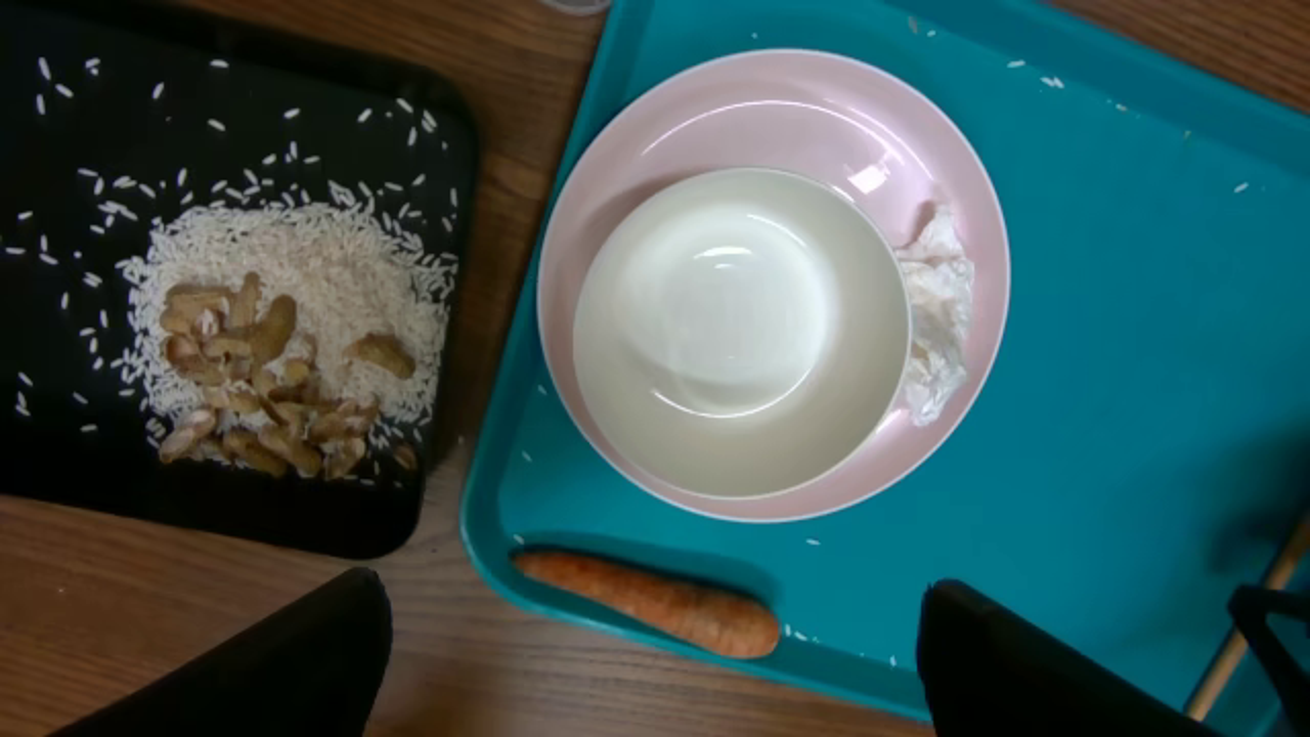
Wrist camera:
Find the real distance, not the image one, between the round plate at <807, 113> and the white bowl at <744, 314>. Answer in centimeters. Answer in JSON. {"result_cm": 8.2}
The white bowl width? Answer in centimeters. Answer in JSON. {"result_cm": 12.5}
